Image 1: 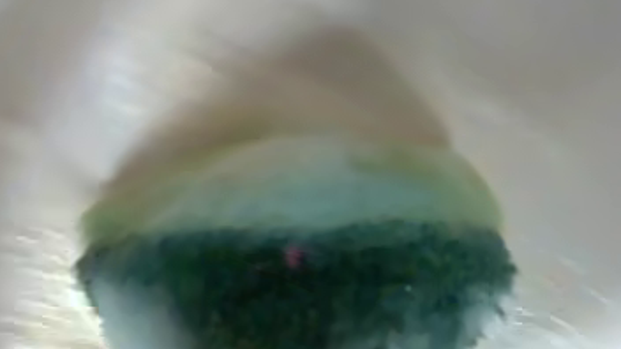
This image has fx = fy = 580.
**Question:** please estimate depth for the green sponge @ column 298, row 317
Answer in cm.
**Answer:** 6.9cm.

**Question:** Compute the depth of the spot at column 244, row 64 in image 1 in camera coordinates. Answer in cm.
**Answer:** 7.9cm.

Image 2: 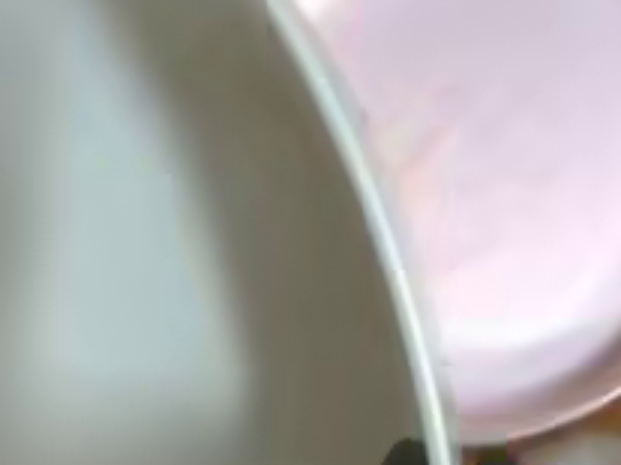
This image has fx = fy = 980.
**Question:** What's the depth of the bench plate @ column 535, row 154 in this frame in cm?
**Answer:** 32.2cm.

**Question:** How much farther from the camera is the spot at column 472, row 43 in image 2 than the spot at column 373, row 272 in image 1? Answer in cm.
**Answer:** 26.5cm.

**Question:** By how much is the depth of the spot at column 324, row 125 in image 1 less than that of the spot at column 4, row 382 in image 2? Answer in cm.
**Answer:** 4.7cm.

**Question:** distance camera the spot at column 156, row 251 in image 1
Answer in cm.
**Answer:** 7.6cm.

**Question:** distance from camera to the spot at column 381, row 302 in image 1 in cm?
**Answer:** 7.0cm.

